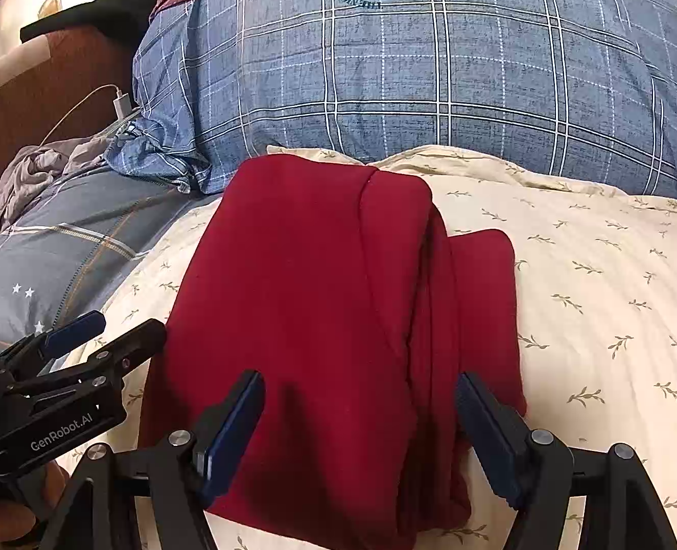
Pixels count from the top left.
Range to pixel (104,257)? (in mm) 356 millimetres
Range to pixel (332,422)? (in mm) 112 millimetres
Range to pixel (249,373)? (in mm) 104 millimetres
Range to pixel (516,64)? (in mm) 274 millimetres
